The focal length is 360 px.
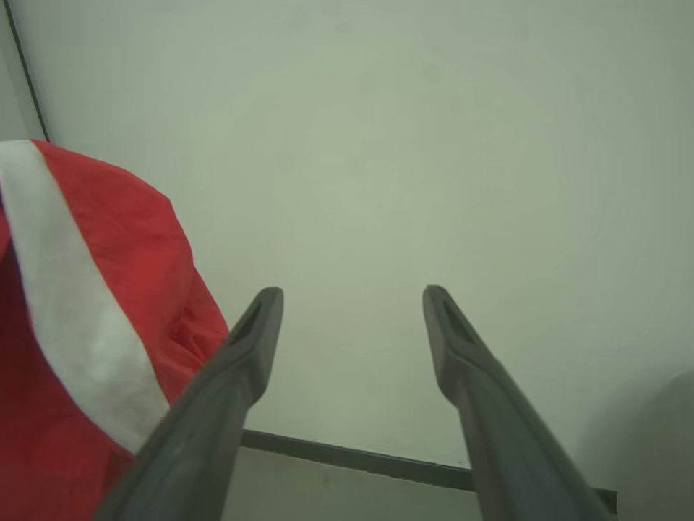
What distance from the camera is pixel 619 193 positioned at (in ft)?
1.33

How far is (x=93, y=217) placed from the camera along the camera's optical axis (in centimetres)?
20.9

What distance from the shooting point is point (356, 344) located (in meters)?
0.61

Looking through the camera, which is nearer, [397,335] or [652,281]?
[652,281]

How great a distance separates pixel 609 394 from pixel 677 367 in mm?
127

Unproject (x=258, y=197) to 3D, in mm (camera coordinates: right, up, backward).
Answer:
(-142, 101, -591)

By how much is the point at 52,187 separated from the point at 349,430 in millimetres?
630

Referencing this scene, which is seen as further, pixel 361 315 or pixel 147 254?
pixel 361 315

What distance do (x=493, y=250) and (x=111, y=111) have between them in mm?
666

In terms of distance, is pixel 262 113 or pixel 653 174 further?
pixel 262 113

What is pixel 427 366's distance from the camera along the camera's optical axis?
573 mm

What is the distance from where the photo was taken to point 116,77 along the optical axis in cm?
61.0

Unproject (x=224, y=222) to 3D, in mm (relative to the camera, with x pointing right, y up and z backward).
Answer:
(-210, 65, -631)

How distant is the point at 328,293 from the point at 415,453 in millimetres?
349

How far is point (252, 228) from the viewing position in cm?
61.4

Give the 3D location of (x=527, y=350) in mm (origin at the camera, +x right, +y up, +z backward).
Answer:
(268, -132, -504)

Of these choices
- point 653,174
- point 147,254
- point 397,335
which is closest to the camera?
point 147,254

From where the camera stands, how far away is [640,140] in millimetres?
383

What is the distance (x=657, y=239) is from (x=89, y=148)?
90.4cm

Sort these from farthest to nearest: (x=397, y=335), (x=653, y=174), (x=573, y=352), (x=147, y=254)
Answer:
(x=397, y=335) > (x=573, y=352) > (x=653, y=174) > (x=147, y=254)

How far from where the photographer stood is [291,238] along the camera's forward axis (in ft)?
1.95

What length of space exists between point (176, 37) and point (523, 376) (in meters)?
0.72

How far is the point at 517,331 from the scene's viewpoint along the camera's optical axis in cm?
50.1
